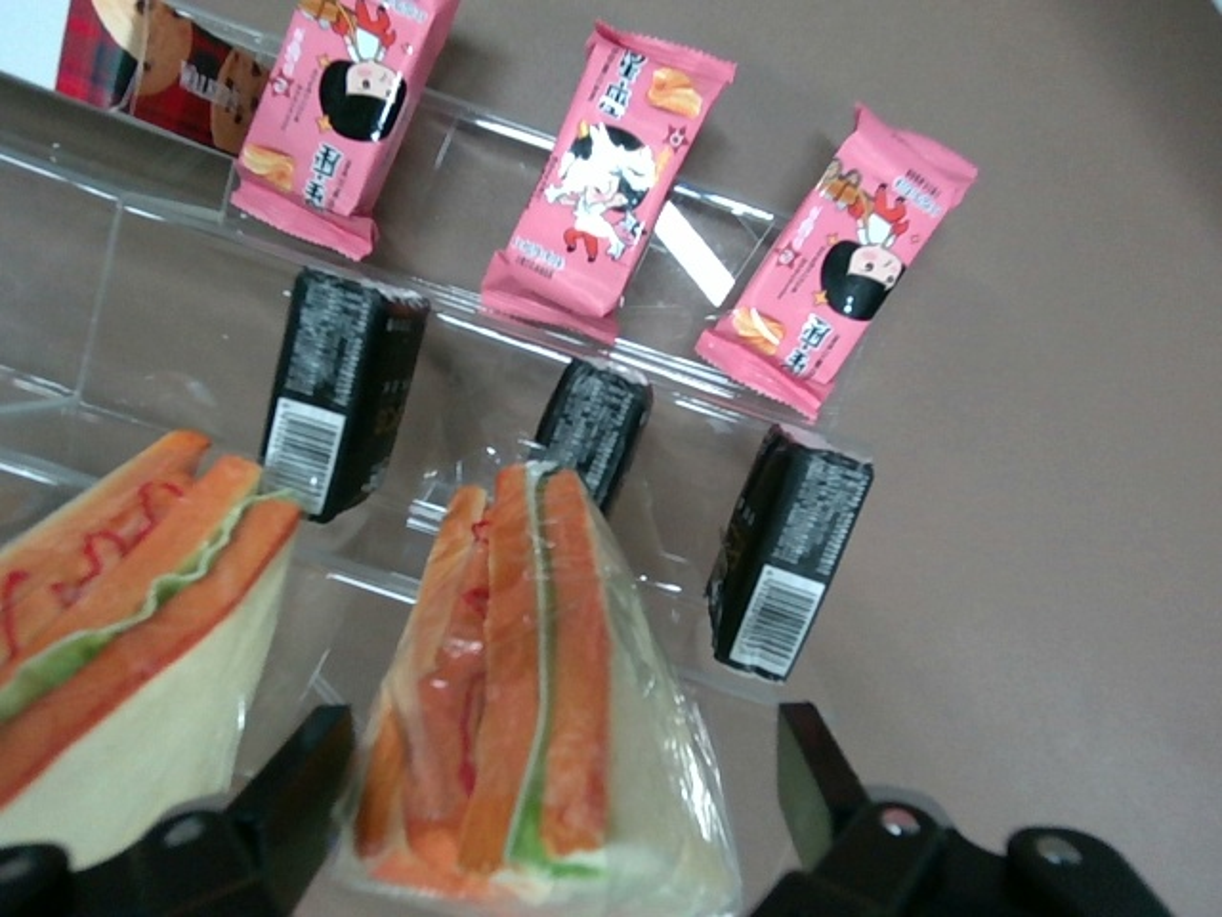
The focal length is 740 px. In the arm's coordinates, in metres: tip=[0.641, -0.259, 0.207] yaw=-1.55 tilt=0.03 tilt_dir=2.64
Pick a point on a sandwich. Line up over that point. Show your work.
Sandwich: pixel (518, 709)
Going straight down, the gripper lands at: (573, 712)
Offset right in the picture ≈ -0.009 m
Offset up in the picture ≈ 0.011 m
Picture right, in the arm's axes = (cos(yaw), sin(yaw)) = (cos(-1.55), sin(-1.55)) = (0.021, -1.000)
Picture up, in the arm's axes = (-sin(yaw), cos(yaw)) = (1.000, 0.021)
Move = offset right * picture right + offset up * picture up = -0.009 * (0.021, -1.000) + 0.011 * (1.000, 0.021) = (0.011, 0.009) m
Target = tip + move = (0.641, -0.259) + (0.011, 0.009) = (0.652, -0.250) m
Distance to move = sqrt(0.011^2 + 0.009^2) = 0.014 m
Already lined up (within 0.02 m)? 0.014 < 0.02, so yes
